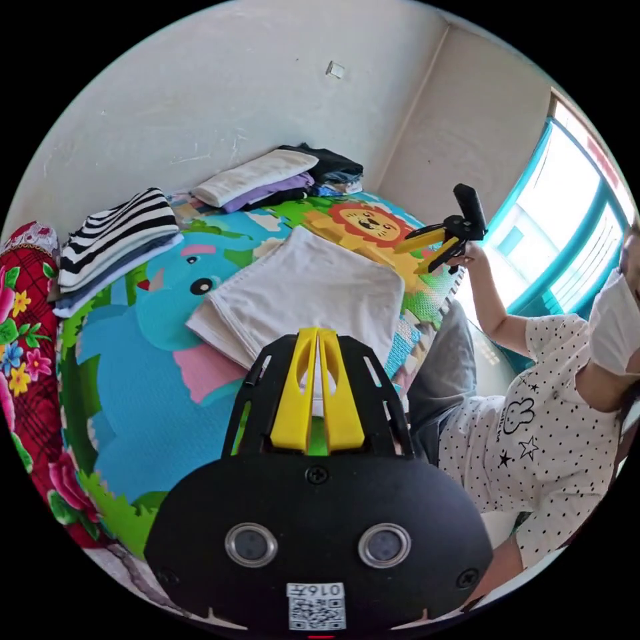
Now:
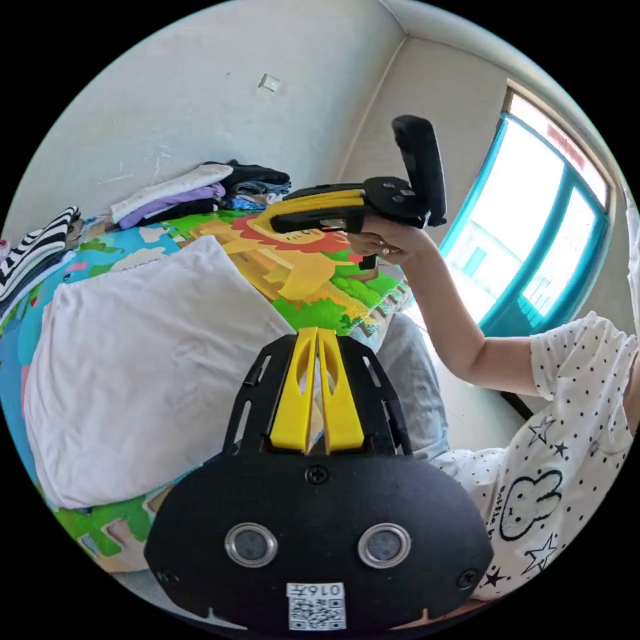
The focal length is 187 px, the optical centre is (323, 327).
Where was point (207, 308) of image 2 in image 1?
[367, 295]
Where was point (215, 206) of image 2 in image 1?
[305, 194]
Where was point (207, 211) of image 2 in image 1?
[299, 199]
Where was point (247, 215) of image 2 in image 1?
[333, 203]
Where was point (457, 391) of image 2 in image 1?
[482, 367]
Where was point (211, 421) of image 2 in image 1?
[394, 357]
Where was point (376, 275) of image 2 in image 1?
[441, 270]
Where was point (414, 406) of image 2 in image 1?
[457, 364]
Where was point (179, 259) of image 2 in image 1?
[328, 255]
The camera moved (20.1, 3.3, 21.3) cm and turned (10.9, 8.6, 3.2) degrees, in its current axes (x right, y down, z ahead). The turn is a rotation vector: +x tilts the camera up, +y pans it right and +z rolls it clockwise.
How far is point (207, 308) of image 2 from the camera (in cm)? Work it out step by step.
Match in image 1: (367, 295)
Lens distortion: too large to triangulate
Depth ≈ 23.5 cm
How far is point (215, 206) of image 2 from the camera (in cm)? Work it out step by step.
Match in image 1: (305, 194)
Lens distortion: too large to triangulate
Depth ≈ 57.6 cm
